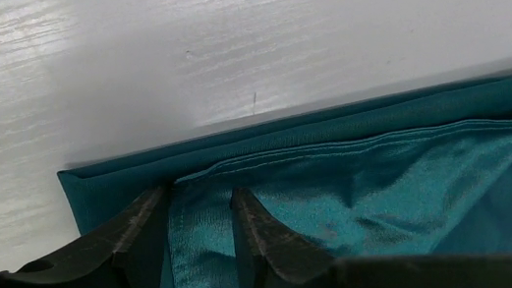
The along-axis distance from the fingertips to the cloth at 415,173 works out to 2.9 cm.
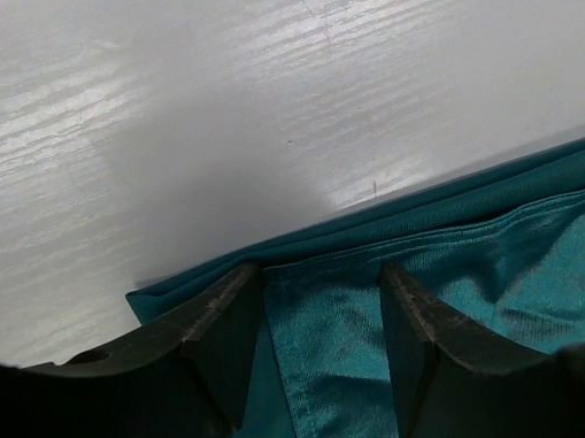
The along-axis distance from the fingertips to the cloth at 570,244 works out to 2.8 cm.
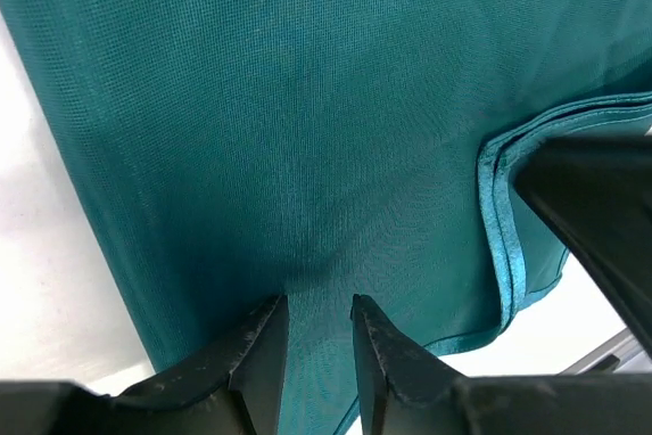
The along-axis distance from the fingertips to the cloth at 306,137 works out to 1.7 cm.
